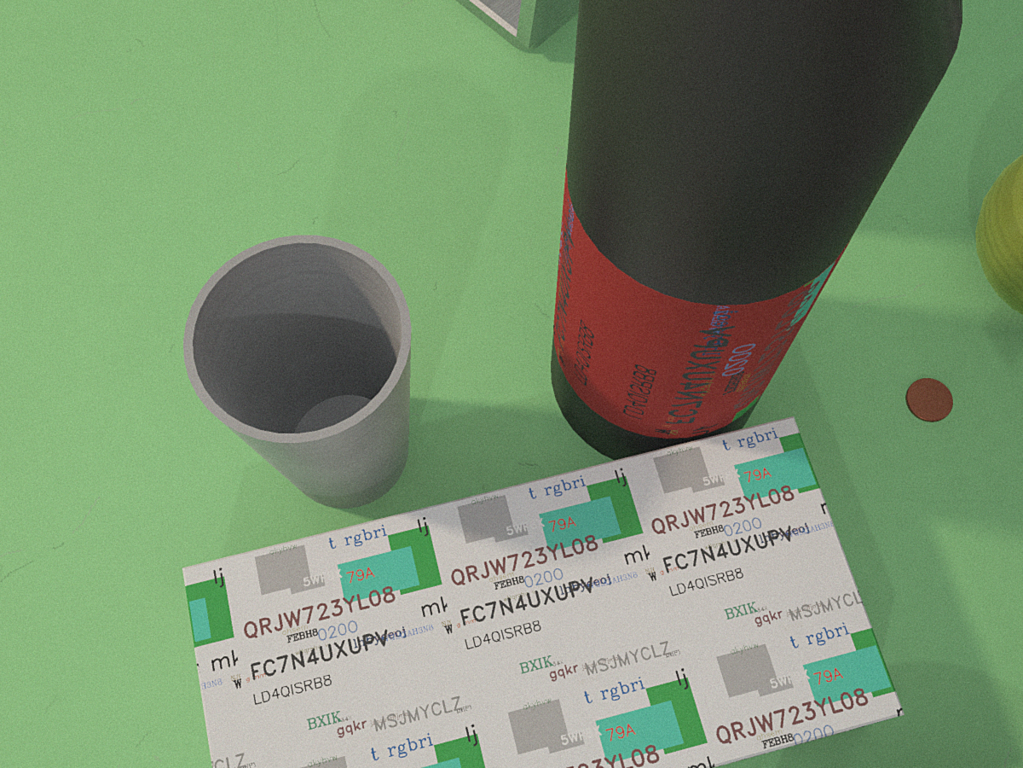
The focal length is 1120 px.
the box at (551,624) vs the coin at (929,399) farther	The coin.
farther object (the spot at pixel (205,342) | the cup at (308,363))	The cup at (308,363).
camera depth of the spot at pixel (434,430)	47 centimetres.
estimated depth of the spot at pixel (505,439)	47 centimetres.
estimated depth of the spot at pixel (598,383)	40 centimetres.
